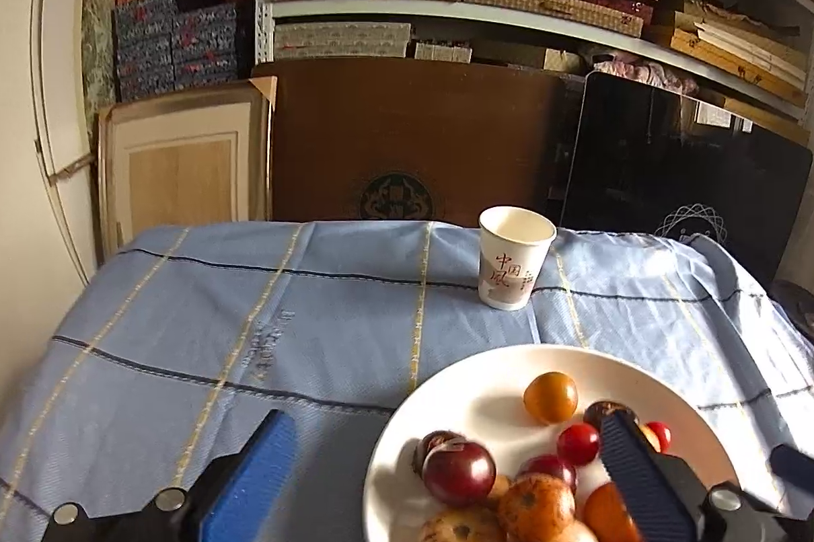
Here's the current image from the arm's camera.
Query: The paper cup at (514, 263) width? (Unit: millimetres) Answer in JSON.
Result: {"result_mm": 60}
Query: Given the cloth at (201, 330) and the white plate, return the one farther from the camera. Answer in JSON.
Result: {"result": "cloth"}
Query: What's the overall length of the paper cup at (514, 263)? (Unit: millimetres) Answer in JSON.
Result: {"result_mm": 103}
